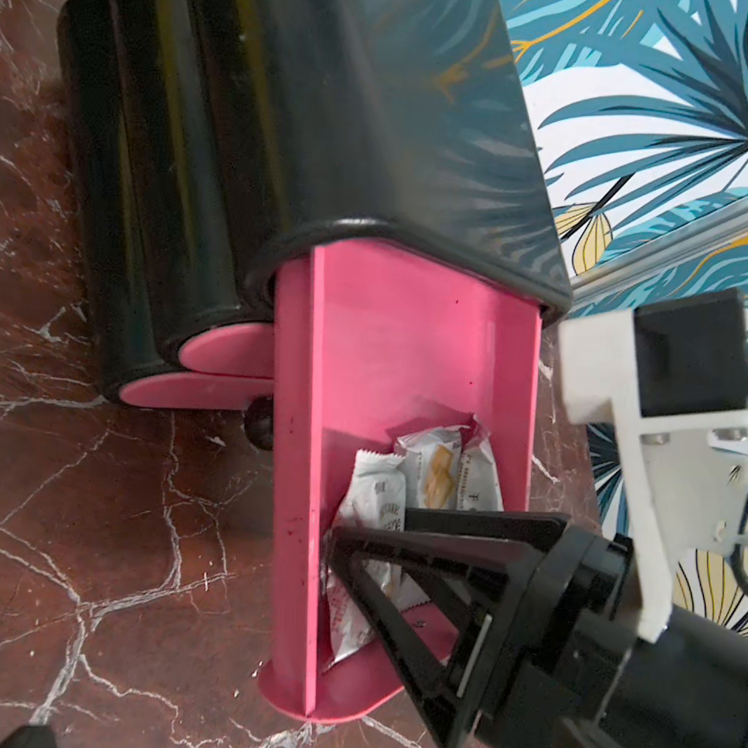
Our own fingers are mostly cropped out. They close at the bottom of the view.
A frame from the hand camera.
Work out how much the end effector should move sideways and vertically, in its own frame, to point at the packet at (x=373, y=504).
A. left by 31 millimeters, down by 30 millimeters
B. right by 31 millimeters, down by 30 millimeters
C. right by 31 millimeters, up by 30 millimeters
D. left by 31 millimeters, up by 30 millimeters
B

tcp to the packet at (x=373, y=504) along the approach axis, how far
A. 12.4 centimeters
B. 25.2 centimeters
A

